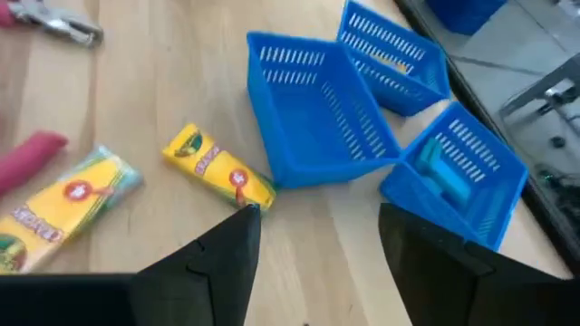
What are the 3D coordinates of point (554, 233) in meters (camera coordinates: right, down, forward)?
(0.328, 0.087, 0.365)

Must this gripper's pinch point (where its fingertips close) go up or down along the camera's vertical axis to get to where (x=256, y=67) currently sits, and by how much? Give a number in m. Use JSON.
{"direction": "up", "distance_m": 0.102}

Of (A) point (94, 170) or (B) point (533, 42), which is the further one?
(B) point (533, 42)

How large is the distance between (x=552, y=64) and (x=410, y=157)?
172.84 inches

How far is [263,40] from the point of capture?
0.912ft

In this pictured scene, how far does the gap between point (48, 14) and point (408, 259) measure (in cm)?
35.5

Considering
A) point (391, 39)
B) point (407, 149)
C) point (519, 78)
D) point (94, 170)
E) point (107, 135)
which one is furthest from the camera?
point (519, 78)

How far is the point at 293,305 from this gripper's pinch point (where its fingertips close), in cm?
14.2

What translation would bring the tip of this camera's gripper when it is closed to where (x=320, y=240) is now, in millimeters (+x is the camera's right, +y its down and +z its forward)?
(12, 48, 146)

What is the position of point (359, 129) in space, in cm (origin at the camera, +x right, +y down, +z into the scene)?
(6.6, -3.5, 29.8)

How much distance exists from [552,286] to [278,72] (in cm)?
30.1

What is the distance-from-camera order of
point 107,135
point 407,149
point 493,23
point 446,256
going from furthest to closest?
1. point 493,23
2. point 407,149
3. point 107,135
4. point 446,256

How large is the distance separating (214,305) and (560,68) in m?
3.200

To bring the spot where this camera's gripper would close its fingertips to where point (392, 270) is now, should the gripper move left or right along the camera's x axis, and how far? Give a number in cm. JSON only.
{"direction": "right", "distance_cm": 2.1}

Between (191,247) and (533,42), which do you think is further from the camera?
(533,42)

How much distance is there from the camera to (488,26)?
3.416 metres

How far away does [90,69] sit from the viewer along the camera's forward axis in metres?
0.262

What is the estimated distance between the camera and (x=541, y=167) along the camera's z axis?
2.275 meters

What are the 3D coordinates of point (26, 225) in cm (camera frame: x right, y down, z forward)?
(-16.2, 3.7, 17.4)

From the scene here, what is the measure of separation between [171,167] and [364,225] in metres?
0.182

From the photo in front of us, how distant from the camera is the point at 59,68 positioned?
0.252 m

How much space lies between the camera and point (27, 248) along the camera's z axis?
170 mm

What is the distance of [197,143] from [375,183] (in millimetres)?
186

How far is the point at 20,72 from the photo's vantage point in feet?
0.779

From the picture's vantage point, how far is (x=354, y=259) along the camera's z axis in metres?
0.258

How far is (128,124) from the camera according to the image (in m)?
0.247

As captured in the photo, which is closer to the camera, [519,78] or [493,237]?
[493,237]
